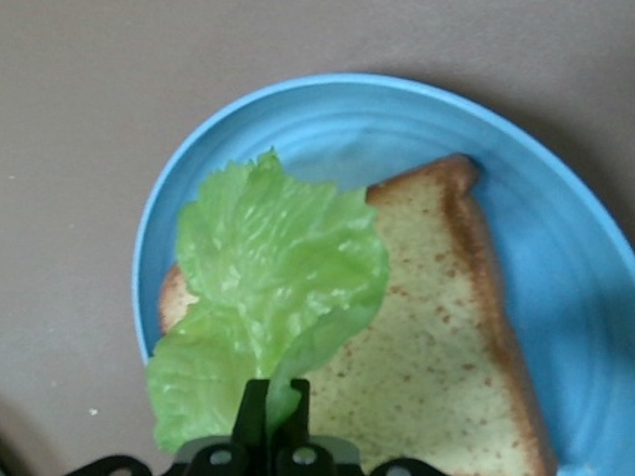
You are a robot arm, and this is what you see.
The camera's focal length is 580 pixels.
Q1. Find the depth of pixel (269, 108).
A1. 208 millimeters

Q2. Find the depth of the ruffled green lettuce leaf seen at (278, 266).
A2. 167 millimeters

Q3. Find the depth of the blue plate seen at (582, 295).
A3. 187 millimeters

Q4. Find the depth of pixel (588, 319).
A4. 187 millimeters

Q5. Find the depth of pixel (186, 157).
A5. 227 millimeters

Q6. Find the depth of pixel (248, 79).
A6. 229 millimeters

